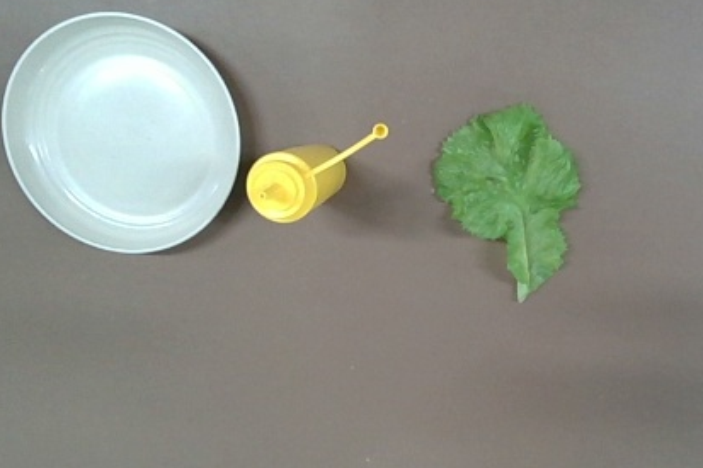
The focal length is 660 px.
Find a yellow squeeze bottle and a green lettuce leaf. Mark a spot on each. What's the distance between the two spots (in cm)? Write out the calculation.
Yellow squeeze bottle: at (290, 181), depth ≈ 42.8 cm
Green lettuce leaf: at (504, 174), depth ≈ 56.8 cm
Gap across the image ≈ 15.3 cm
Depth gap = 56.8 - 42.8 = 14.0 cm
Straight-line distance = √(gap across the image² + depth gap²) = √(15.3² + 14.0²) = 20.7 cm
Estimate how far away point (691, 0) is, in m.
0.550
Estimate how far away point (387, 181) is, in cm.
58.2
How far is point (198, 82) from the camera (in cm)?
55.1
